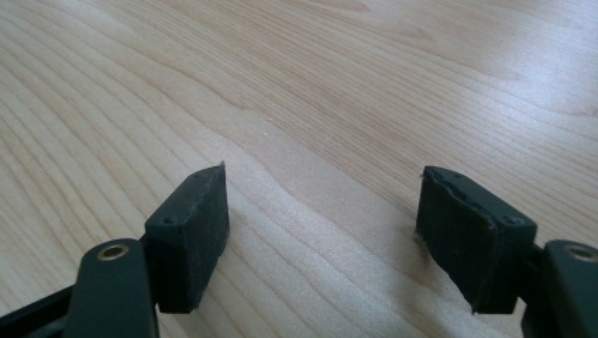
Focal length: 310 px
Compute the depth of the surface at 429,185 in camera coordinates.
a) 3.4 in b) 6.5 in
a) 3.4 in
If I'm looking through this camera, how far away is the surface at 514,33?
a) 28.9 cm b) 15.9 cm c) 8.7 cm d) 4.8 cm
b) 15.9 cm
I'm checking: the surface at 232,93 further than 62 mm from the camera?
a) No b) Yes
b) Yes
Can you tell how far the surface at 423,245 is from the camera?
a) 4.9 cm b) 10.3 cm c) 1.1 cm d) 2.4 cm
b) 10.3 cm
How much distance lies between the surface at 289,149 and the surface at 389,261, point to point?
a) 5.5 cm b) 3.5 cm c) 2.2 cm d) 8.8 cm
a) 5.5 cm
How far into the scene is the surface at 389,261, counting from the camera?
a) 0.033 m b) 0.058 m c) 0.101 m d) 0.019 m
c) 0.101 m
